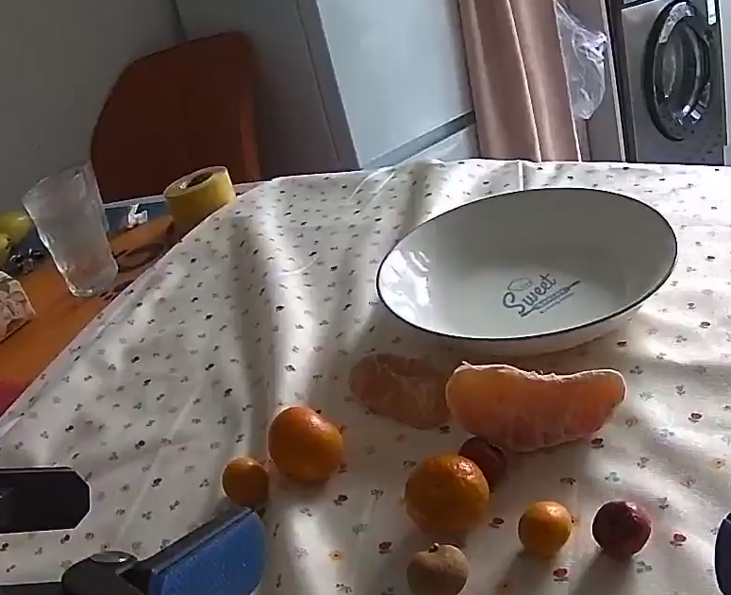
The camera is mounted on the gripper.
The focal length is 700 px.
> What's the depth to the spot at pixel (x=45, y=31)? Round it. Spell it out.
One hundred thirty-five centimetres
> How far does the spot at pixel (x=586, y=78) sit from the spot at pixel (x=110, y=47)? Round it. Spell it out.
One hundred fourteen centimetres
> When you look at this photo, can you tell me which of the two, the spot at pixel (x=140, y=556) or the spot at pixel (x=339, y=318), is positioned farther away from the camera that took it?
The spot at pixel (x=339, y=318)
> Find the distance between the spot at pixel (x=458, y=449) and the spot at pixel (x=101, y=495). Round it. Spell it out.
Twenty-four centimetres
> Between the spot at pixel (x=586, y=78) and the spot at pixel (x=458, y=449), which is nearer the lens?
The spot at pixel (x=458, y=449)
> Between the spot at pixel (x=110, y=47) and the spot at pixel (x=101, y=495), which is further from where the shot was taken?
The spot at pixel (x=110, y=47)
